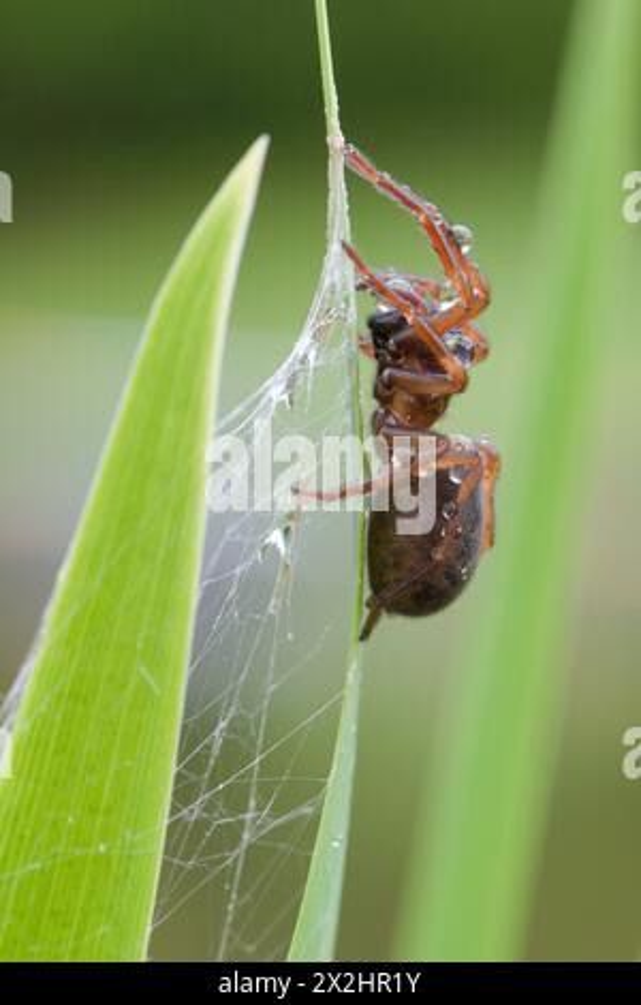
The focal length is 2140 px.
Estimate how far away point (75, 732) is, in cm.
4.2
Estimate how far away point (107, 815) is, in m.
0.042
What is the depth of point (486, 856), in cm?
3.8
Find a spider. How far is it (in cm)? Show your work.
Pixel: (411, 411)
Edges: (419, 197), (428, 612)
Span in pixels = sqrt((428 - 419)^2 + (612 - 197)^2) = 415 px
Real span ≈ 1.2 cm
Depth = focal length * real span / span in pixels = 2140 * 1.2 / 415 = 6.2 cm
